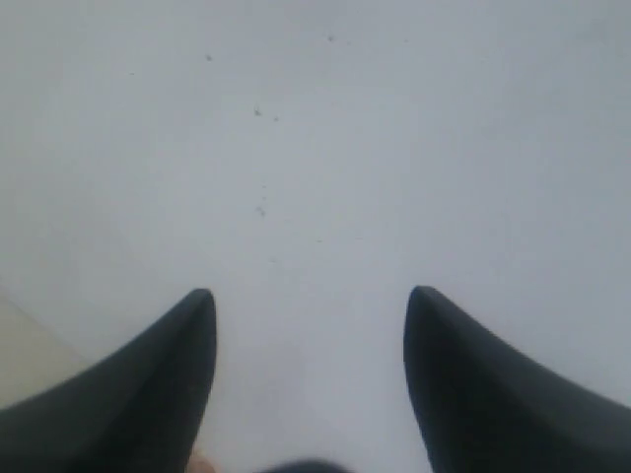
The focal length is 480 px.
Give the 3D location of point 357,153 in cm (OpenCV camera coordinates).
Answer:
(6.1, -8.6, 67.8)

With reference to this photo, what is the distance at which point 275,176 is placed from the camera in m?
0.67

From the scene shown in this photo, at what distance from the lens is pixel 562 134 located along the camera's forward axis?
0.69m

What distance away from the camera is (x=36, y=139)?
0.62 meters

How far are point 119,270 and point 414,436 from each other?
53.1 cm

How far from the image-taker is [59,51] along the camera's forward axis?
0.60 metres

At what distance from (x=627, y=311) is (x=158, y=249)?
2.339ft

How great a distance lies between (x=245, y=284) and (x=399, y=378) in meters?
0.29

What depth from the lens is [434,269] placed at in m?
0.73

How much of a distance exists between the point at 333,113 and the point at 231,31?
0.17 meters

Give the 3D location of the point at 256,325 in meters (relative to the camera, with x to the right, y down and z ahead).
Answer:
(-0.085, 0.166, 0.724)

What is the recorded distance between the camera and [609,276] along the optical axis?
74.4cm

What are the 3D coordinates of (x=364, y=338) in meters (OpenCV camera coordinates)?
(0.078, 0.191, 0.748)

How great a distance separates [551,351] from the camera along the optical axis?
0.77m

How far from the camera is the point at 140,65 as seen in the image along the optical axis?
0.61 metres

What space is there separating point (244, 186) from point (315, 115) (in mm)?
139

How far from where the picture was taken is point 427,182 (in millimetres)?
697

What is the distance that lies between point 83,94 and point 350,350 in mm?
517
